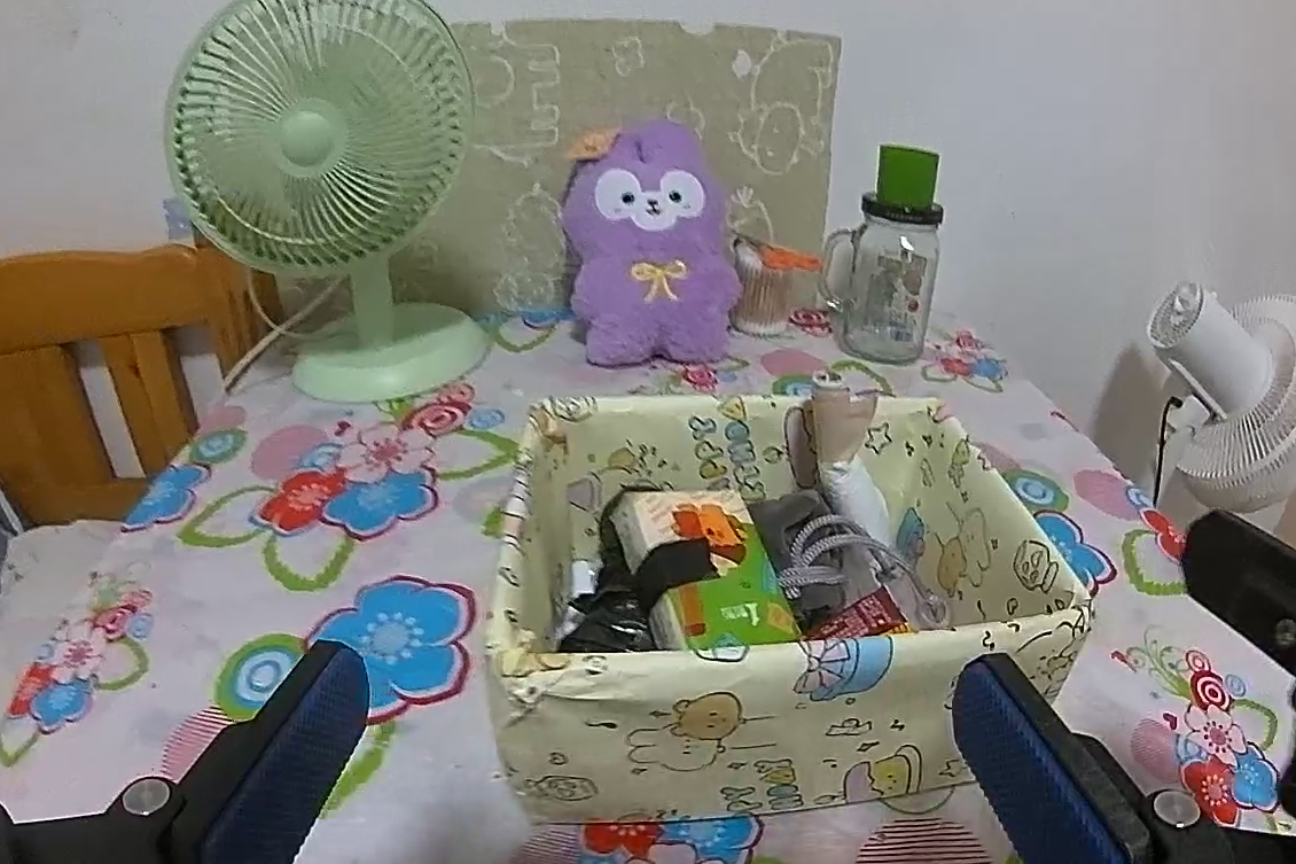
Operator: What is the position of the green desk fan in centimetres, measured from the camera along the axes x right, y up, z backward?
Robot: (-21.1, 18.1, -38.5)
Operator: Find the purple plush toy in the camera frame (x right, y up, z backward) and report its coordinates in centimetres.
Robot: (-0.7, 16.2, -55.6)
